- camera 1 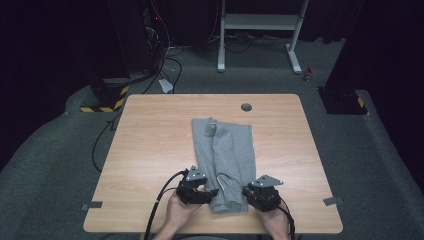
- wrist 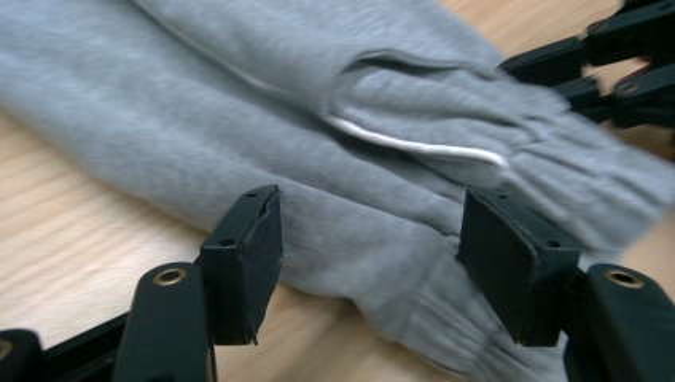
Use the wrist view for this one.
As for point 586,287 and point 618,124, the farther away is point 618,124.
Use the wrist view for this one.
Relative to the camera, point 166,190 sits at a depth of 4.5 inches.
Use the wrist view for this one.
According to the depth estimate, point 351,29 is 5.9 inches from the camera.
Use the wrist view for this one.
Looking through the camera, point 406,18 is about 6.5 inches away.
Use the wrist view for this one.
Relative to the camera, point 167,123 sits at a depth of 5.1 inches.
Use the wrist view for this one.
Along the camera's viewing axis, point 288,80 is 5.2 inches out.
